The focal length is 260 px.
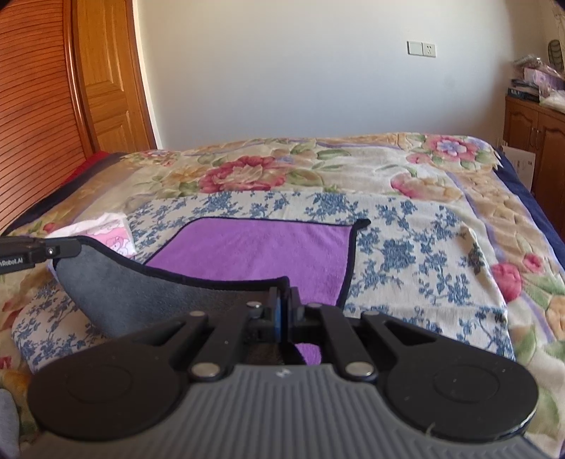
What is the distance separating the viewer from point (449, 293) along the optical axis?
0.231m

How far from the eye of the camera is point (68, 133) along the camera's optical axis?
0.674 m

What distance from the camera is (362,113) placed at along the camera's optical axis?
1.324 m

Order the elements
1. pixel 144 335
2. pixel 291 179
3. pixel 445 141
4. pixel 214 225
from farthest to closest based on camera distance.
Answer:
pixel 445 141 → pixel 291 179 → pixel 214 225 → pixel 144 335

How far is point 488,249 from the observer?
29.6 centimetres

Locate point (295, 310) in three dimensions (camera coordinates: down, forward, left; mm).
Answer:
(31, 99, -5)

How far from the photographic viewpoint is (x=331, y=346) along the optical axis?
0.067m

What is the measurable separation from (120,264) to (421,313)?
26.3cm

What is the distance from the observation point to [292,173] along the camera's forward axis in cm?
62.7

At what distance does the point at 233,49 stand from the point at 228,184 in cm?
120.1

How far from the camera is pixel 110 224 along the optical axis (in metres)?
0.322

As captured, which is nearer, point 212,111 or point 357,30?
point 357,30

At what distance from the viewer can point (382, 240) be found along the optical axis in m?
0.326

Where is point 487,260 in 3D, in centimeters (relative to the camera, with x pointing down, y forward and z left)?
(4.0, 28.0, -28.3)

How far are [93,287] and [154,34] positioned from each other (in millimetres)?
1945

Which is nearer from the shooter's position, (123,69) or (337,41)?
(337,41)

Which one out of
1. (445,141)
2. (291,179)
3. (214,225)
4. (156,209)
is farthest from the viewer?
(445,141)

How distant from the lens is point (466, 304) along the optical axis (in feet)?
0.690

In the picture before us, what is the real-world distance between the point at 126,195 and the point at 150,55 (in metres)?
1.468

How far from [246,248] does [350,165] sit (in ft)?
1.307

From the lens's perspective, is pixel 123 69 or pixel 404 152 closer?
pixel 404 152

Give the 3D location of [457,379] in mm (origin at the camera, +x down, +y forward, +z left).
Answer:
(35, 44, -41)

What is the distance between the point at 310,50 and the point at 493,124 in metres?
1.156
